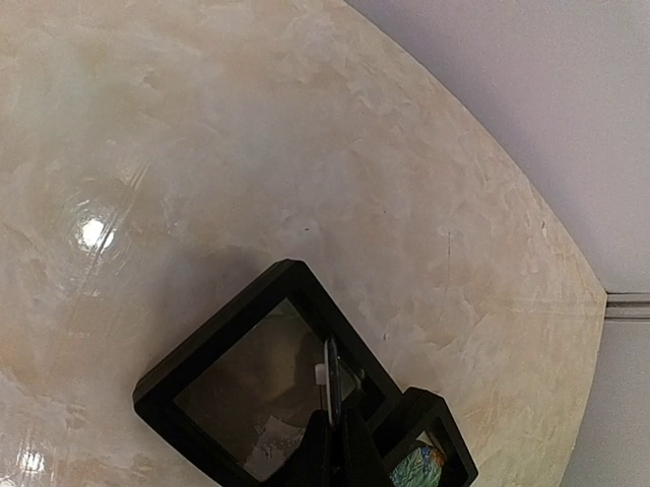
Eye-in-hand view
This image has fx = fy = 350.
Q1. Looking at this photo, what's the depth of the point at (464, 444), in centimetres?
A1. 14.1cm.

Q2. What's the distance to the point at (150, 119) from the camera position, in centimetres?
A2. 10.6cm.

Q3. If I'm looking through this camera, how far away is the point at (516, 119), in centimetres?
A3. 19.8cm.

